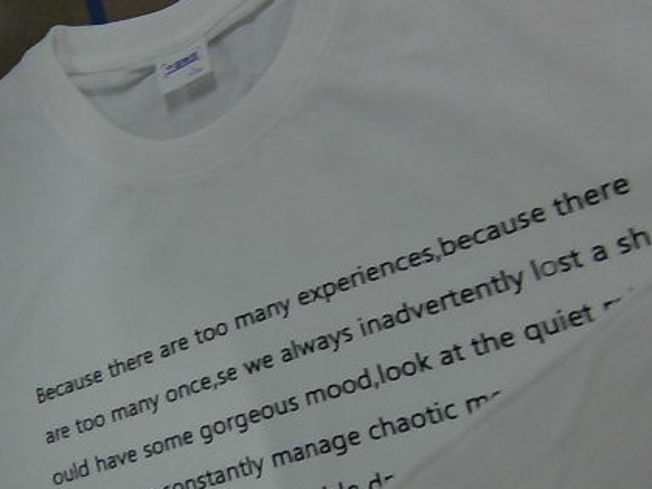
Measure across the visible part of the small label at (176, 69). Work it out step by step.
Actual size: about 3.0 cm
Edges: (159, 79), (207, 54)
Size in the image = sqrt((207 - 159)^2 + (79 - 54)^2) = 54 px
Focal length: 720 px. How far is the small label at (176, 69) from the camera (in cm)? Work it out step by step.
Depth = focal length * actual size / size in the image = 720 * 3.0 / 54 = 40.0 cm
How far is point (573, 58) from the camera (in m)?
0.299
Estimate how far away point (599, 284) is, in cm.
28.6
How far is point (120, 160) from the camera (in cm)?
38.9
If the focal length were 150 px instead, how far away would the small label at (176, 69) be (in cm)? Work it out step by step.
Depth = focal length * actual size / size in the image = 150 * 3.0 / 54 = 8.3 cm
